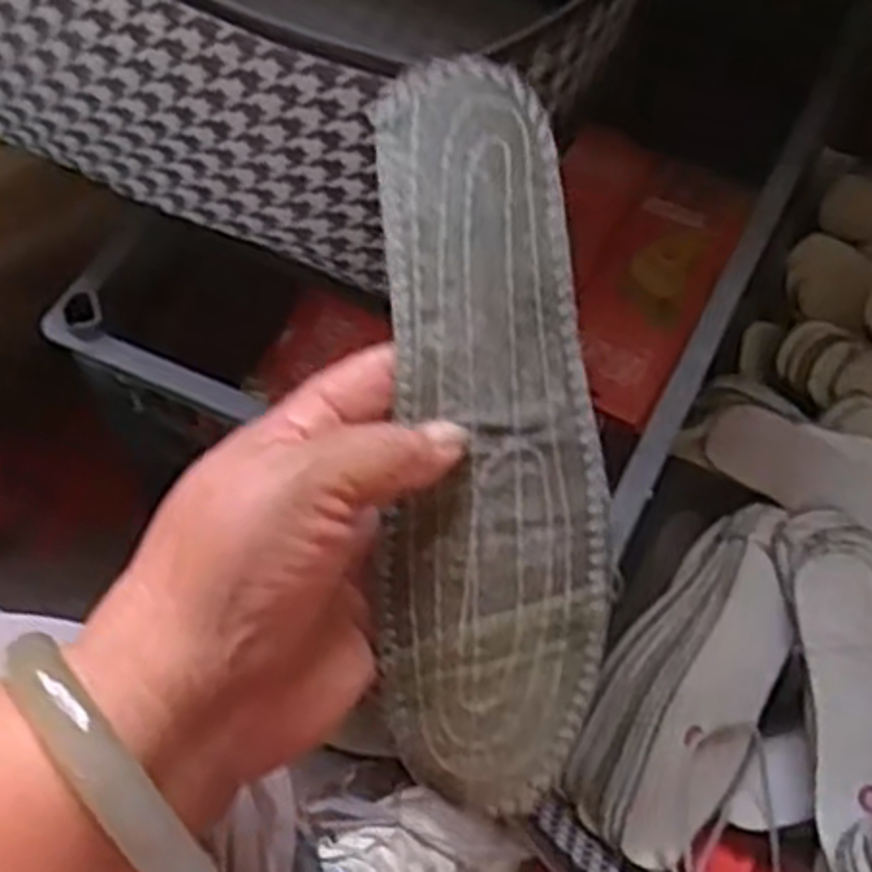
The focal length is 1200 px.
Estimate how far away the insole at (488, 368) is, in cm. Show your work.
Opposite edges: (484, 57), (488, 817)
Actual size ≈ 22.0 cm
Size in the image = √((488 - 484)² + (817 - 57)²) = 760 px
Distance from the camera = focal length × actual size / size in the image = 1200 × 22.0 / 760 = 34.7 cm
